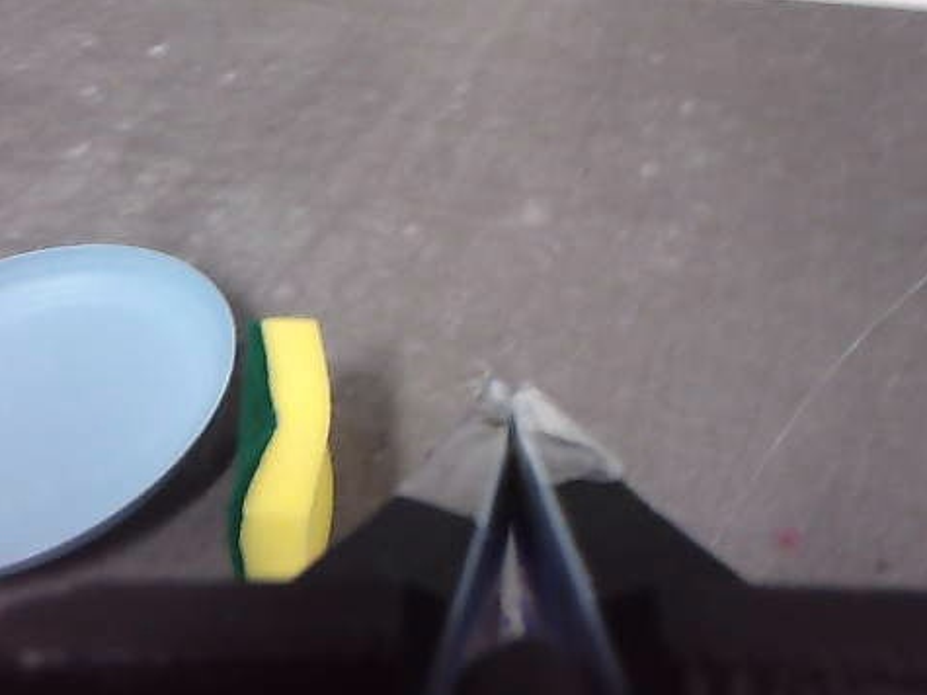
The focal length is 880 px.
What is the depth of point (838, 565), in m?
0.358
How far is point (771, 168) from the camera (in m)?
0.563
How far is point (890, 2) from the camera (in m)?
0.740
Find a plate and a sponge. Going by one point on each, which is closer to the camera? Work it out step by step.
Plate: at (40, 403), depth ≈ 43.1 cm
Sponge: at (285, 448), depth ≈ 33.4 cm
Comparison: 33.4 < 43.1
Answer: sponge
